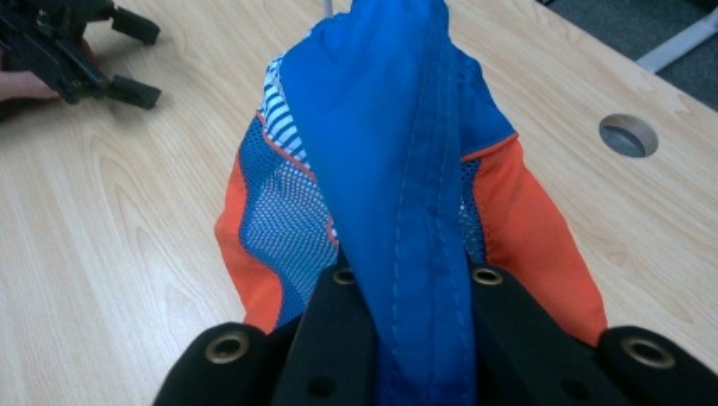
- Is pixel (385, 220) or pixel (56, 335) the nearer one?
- Of pixel (385, 220) and pixel (56, 335), nearest the camera position is pixel (385, 220).
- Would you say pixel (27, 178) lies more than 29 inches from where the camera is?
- no
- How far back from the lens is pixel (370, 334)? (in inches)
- From the viewpoint of this photo, pixel (370, 334) is 2.4 inches away.
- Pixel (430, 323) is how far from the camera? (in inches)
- The camera sees pixel (430, 323) at a depth of 2.7 inches.
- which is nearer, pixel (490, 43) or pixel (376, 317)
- Between pixel (490, 43) and pixel (376, 317), the one closer to the camera is pixel (376, 317).
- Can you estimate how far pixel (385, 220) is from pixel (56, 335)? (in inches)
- The vector from pixel (56, 335) to pixel (385, 220) has a length of 11.8 inches.
